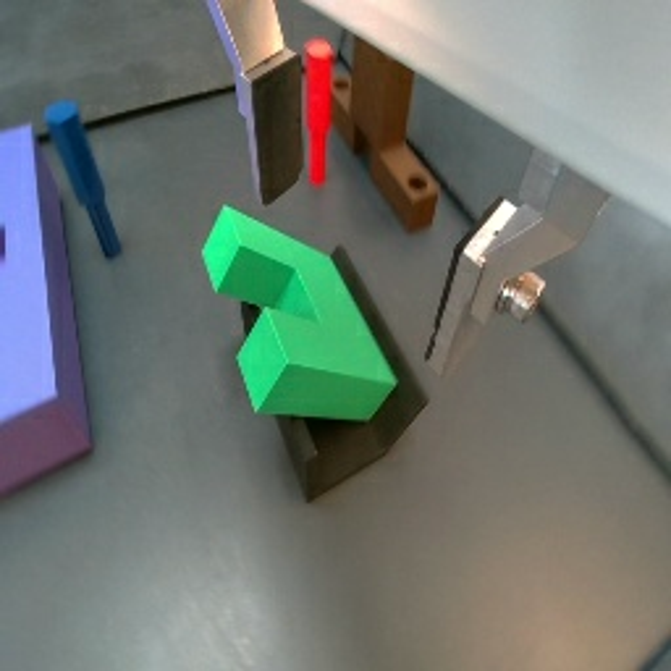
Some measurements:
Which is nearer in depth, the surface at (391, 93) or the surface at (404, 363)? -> I'd say the surface at (404, 363).
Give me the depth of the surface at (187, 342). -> Approximately 320 mm.
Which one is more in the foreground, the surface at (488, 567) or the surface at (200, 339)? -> It's the surface at (488, 567).
